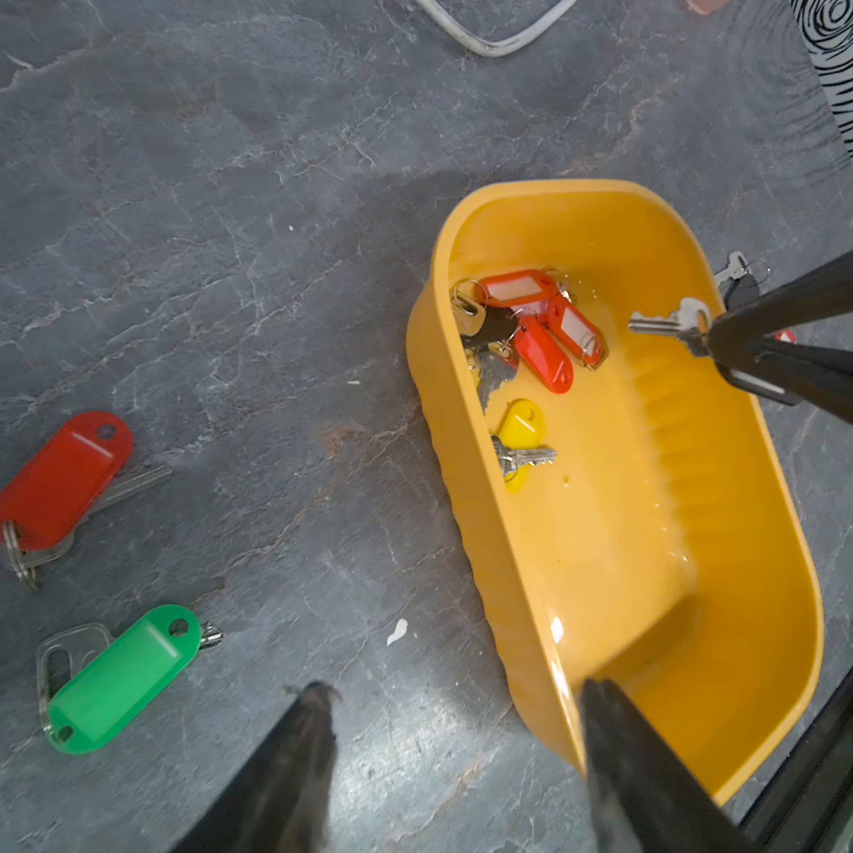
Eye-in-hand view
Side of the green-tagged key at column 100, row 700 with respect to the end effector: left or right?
The green-tagged key at column 100, row 700? left.
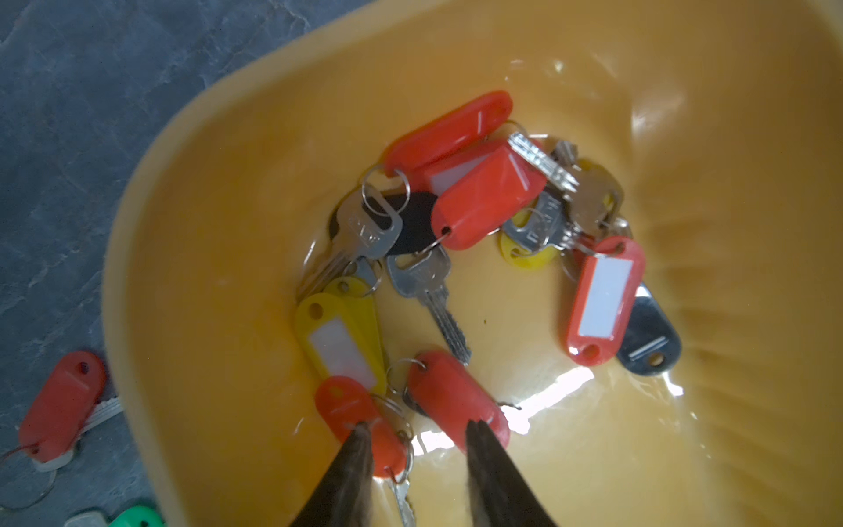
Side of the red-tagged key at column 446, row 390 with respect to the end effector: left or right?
The red-tagged key at column 446, row 390? right.
